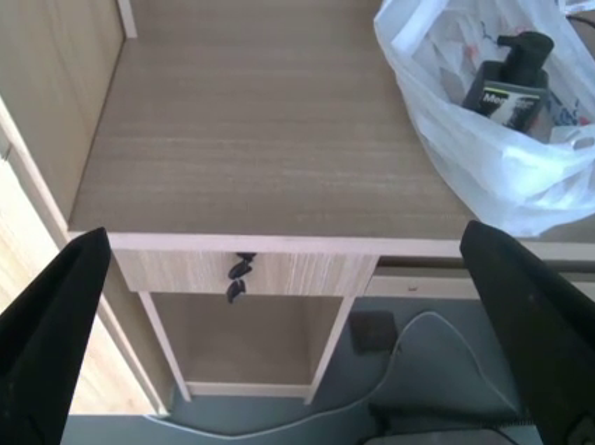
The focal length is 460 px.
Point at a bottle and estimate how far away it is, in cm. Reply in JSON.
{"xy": [507, 97], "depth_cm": 42.2}
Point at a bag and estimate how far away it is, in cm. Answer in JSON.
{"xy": [531, 181], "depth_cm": 37.5}
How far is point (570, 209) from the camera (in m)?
0.401
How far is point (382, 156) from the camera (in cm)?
49.9
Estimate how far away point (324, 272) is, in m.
0.516
